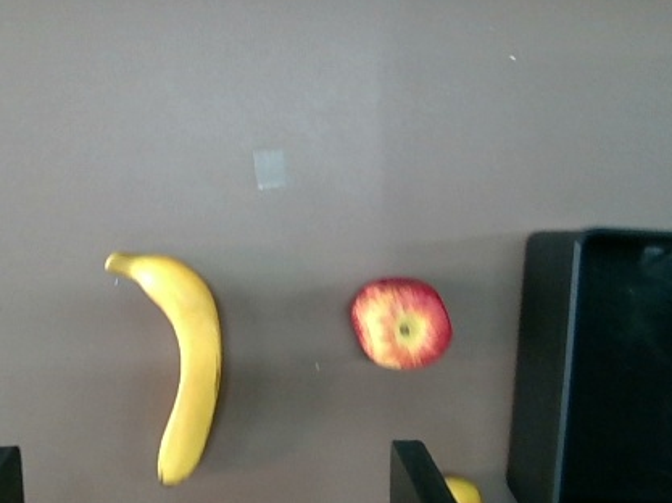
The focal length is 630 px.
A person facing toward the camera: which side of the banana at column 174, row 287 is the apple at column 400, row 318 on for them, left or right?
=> left
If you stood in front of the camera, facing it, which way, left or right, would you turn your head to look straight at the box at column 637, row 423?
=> left
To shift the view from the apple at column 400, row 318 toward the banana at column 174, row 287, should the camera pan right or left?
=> left
